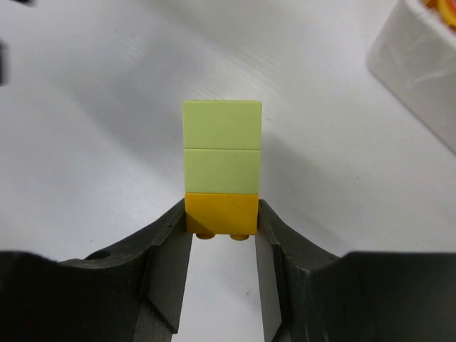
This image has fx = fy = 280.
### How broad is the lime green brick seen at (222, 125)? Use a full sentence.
The lime green brick seen at (222, 125) has a width of 19 mm.

